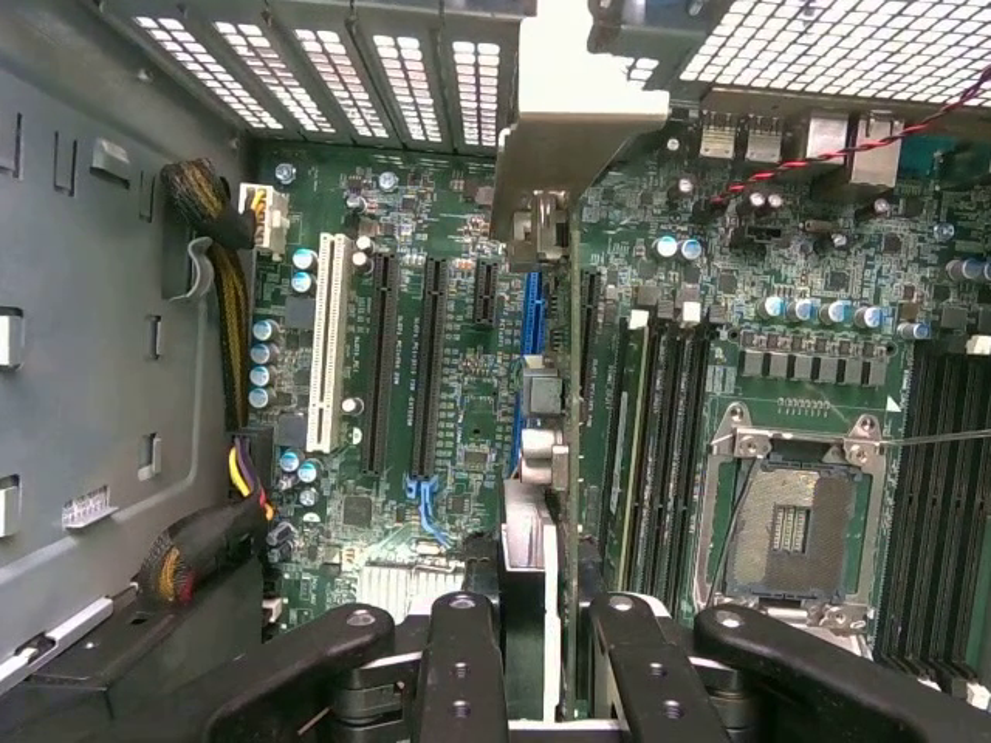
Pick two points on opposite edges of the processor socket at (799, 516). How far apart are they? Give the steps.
Actual size ≈ 7.7 cm
Opposite edges: (700, 506), (877, 525)
Size in the image = √((877 - 700)² + (525 - 506)²) = 178 px
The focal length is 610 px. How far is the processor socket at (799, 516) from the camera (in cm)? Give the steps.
Depth = focal length × actual size / size in the image = 610 × 7.7 / 178 = 26.4 cm
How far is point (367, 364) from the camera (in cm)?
24.9
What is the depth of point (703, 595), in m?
0.256
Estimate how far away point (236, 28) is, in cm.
15.3
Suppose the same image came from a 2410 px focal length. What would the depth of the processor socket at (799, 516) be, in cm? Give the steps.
Depth = focal length × actual size / size in the image = 2410 × 7.7 / 178 = 104.3 cm
